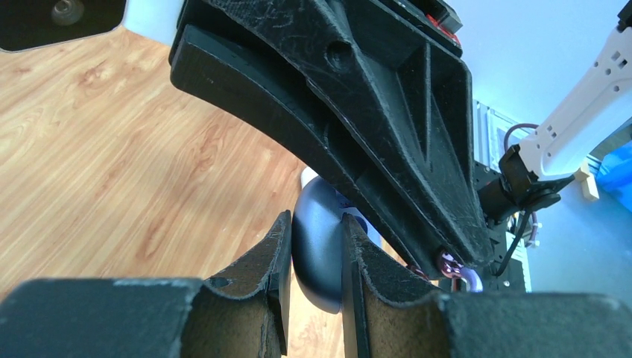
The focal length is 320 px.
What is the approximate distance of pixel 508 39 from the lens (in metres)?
0.633

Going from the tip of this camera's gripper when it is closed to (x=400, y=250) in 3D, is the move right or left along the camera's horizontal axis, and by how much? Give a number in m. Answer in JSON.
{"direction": "right", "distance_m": 0.029}

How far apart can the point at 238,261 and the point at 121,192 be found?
347mm

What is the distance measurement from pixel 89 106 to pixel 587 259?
0.849m

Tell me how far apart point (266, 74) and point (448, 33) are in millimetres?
76

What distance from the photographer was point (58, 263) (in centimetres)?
31.2

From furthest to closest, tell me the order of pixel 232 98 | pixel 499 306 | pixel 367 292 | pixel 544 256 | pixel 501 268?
pixel 544 256 > pixel 501 268 > pixel 232 98 > pixel 367 292 > pixel 499 306

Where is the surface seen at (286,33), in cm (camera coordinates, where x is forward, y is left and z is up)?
(9.3, 1.0, 4.3)

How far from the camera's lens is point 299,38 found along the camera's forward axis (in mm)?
93

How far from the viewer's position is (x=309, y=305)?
1.233ft

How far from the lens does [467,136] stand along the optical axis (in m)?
0.123

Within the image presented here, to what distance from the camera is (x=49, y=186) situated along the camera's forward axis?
0.346 metres

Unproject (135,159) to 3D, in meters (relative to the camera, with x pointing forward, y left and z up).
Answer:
(0.395, 0.230, 0.028)

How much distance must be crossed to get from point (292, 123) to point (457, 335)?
0.089 metres

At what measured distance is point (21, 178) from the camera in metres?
0.340

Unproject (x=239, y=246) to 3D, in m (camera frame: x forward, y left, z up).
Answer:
(0.384, 0.098, -0.077)

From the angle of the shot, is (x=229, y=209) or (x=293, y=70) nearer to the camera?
(x=293, y=70)

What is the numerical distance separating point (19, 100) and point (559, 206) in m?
0.898

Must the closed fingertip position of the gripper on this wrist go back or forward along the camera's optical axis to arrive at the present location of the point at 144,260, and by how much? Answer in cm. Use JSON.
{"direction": "forward", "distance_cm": 19.1}

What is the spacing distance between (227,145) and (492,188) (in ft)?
1.378

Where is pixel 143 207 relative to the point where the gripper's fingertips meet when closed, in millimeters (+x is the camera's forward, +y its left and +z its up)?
(219, 204, -12)

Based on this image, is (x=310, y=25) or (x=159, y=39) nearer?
(x=310, y=25)

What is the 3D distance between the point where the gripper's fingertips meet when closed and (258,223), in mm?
272

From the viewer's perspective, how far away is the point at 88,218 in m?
0.342

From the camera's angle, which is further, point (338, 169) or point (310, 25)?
point (338, 169)

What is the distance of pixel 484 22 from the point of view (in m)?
0.622

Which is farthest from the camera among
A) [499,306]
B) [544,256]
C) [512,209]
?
[544,256]
